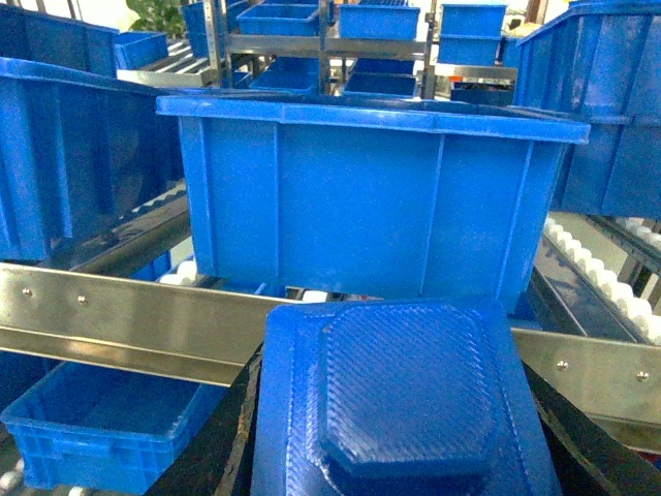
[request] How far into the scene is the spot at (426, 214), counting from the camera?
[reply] 35.3 cm
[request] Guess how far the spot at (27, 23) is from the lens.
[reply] 86.0 cm
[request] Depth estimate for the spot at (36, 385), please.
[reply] 79.2 cm
